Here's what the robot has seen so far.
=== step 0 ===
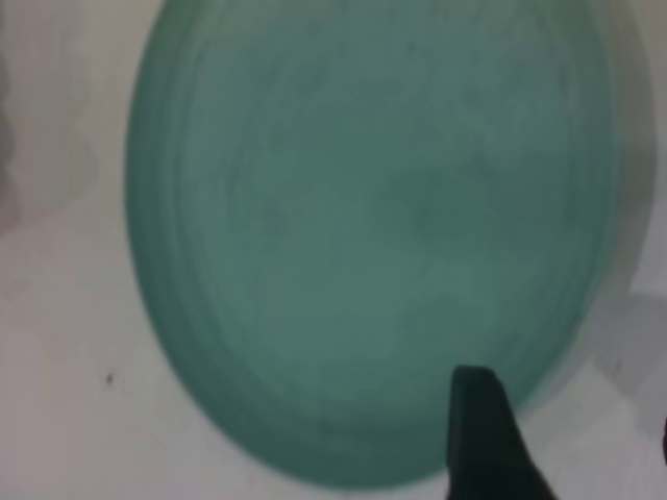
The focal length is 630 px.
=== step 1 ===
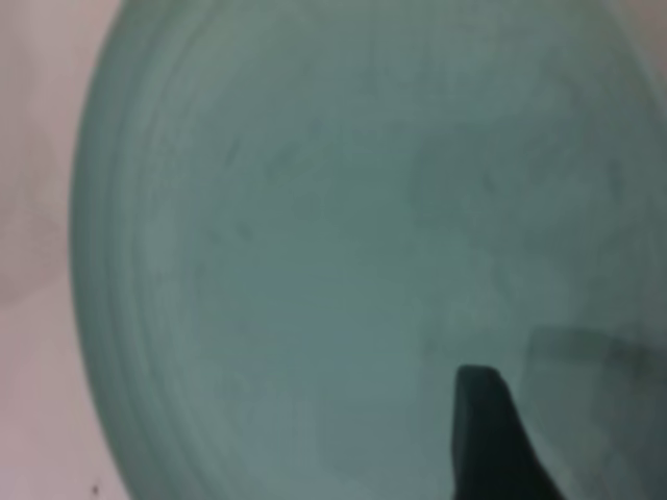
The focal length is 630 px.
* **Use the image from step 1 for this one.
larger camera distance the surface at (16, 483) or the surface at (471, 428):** The surface at (16, 483)
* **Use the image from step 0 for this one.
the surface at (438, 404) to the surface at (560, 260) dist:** 6.3 centimeters
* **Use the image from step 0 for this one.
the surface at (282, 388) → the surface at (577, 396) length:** 11.4 centimeters
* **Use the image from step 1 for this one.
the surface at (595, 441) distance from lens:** 13.4 centimeters
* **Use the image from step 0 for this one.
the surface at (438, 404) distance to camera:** 21.1 centimeters
